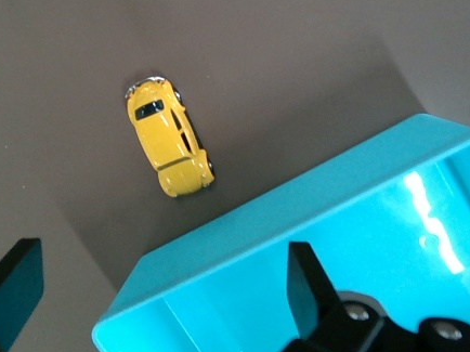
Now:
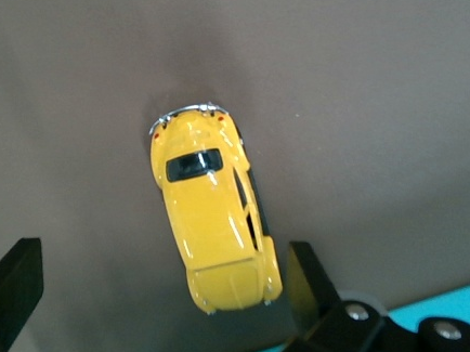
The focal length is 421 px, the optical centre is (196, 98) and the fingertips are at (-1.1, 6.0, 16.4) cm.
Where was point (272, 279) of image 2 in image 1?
[206, 173]
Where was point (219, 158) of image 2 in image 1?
[162, 104]
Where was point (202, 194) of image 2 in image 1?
[155, 125]
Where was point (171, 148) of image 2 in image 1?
[137, 103]
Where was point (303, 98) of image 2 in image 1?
[210, 65]
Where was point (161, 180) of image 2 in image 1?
[134, 121]
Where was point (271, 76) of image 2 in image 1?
[190, 55]
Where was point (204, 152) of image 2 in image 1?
[154, 102]
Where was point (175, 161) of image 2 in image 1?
[140, 109]
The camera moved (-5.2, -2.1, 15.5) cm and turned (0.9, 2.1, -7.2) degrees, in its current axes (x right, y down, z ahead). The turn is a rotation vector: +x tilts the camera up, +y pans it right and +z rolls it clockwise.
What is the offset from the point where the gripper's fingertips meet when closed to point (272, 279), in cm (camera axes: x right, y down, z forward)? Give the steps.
Match in image 1: (206, 173)
Lens distortion: small
With the camera's turn undone = (206, 173) rotated by (-0.9, -2.1, 7.2) degrees = (181, 180)
Shift in y = 180 - 279 = -99 px
Pixels from centre = 180 - 98 = 82 px
Depth = (focal length * move down - pixels from centre * move ahead) / shift = (421 * (-2.1) - 82 * 15.5) / (-99) = (-884.1 - 1271) / (-99) = -2155.1 / (-99) = 21.8 cm
Right of the camera ≈ 3.9 cm
Down from the camera ≈ 9.5 cm
From the fingertips = (right, down, depth) - fingertips = (3.9, 9.5, 21.8) - (-1.1, 6.0, 16.4) = (5.0, 3.5, 5.4) cm
Would the fingertips close on that exact spot? no
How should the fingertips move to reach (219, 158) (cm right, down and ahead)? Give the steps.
Match in image 1: (162, 104)
Lens distortion: small
With the camera's turn undone = (162, 104) rotated by (-0.9, -2.1, 7.2) degrees = (146, 105)
Shift in x = 146 - 219 = -73 px
Pixels from centre = 146 - 196 = -50 px
Depth = (focal length * move right - pixels from centre * move ahead) / shift = (421 * (-5.2) - (-50) * 15.5) / (-73) = (-2189.2 - (-775)) / (-73) = -1414.2 / (-73) = 19.4 cm
Right of the camera = (x - centre x) * depth / focal length = (219 - 196) * 19.4 / 421 = 1.1 cm
Down from the camera = (y - centre y) * depth / focal length = (158 - 98) * 19.4 / 421 = 2.8 cm
From the fingertips = (right, down, depth) - fingertips = (1.1, 2.8, 19.4) - (-1.1, 6.0, 16.4) = (2.2, -3.2, 3.0) cm
Would the fingertips close on that exact spot? no
